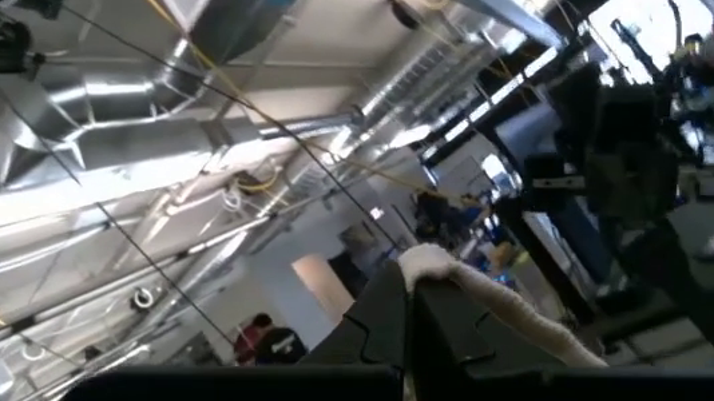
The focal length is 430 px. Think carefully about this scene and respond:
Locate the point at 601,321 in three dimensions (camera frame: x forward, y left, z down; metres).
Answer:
(1.100, -0.636, 0.315)

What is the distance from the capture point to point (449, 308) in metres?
0.074

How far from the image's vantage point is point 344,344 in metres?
0.062

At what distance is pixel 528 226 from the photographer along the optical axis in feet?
3.648

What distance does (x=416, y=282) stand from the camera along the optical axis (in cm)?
8.7

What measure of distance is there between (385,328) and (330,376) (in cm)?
3.3

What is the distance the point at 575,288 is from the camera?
1.080m

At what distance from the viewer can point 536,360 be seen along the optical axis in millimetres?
57

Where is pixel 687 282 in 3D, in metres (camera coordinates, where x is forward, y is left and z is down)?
(0.626, -0.495, 0.123)

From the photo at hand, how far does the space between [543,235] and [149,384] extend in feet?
3.881

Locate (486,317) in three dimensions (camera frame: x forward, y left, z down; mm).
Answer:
(70, -21, 19)

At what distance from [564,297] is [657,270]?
472mm

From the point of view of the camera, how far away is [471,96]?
5.005 meters

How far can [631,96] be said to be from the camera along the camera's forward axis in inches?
16.87

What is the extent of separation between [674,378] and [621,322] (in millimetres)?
1254

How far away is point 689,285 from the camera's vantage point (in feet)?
2.054
